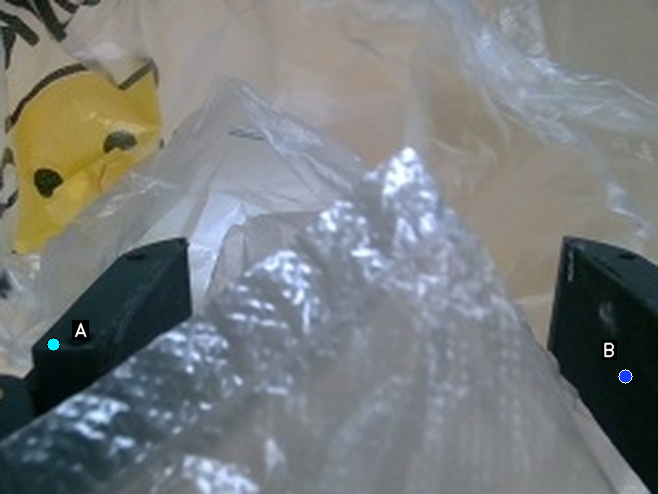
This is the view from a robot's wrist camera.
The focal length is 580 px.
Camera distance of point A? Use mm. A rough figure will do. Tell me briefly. That's 65 mm.
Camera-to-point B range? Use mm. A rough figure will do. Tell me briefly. Around 82 mm.
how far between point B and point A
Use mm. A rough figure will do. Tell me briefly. It comes to 76 mm.
